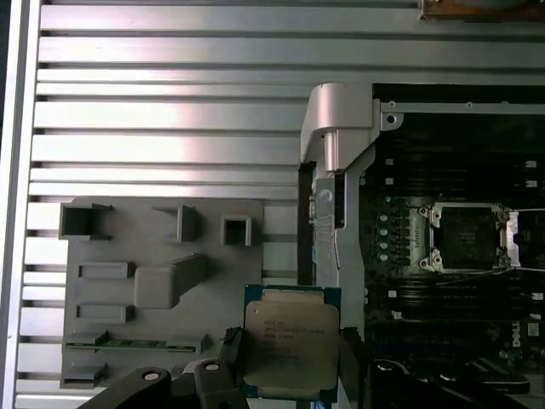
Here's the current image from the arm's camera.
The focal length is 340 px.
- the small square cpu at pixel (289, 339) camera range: 0.15 meters
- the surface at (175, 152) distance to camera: 0.39 meters
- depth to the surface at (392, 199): 0.36 meters
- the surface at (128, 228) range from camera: 0.38 meters
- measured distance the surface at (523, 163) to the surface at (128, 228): 0.43 meters
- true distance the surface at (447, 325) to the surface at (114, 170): 0.40 meters
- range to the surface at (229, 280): 0.37 meters
